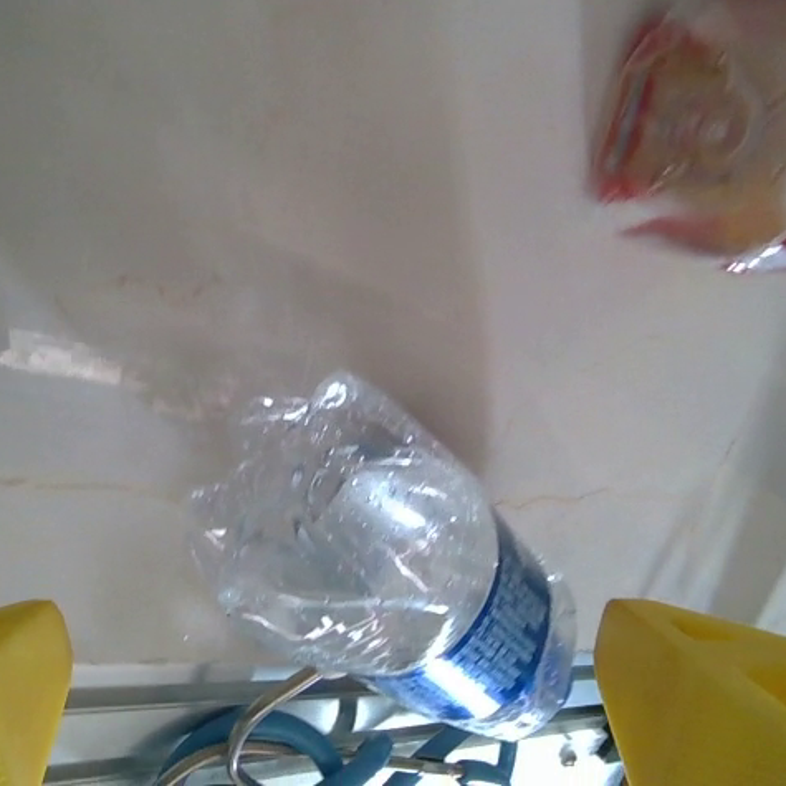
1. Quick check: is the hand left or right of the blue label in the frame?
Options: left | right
left
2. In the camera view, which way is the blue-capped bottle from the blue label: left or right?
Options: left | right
left
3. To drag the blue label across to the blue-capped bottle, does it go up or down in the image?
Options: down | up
up
